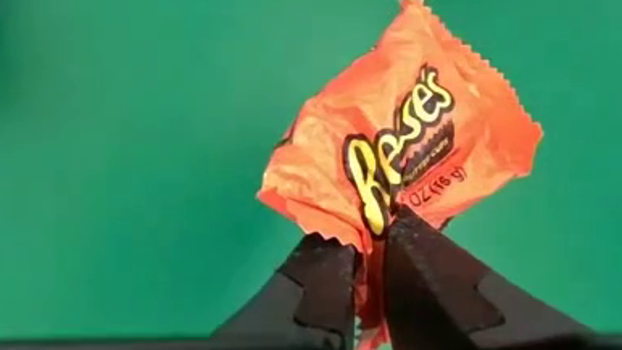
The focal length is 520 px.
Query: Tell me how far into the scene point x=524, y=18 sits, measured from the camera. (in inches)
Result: 9.5 inches
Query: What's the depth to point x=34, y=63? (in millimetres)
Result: 195 millimetres
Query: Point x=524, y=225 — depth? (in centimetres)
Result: 23.6 centimetres
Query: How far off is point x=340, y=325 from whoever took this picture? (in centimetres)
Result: 6.4 centimetres
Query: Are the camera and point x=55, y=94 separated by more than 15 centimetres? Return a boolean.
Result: true
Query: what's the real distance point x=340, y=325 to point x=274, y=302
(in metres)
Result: 0.009 metres
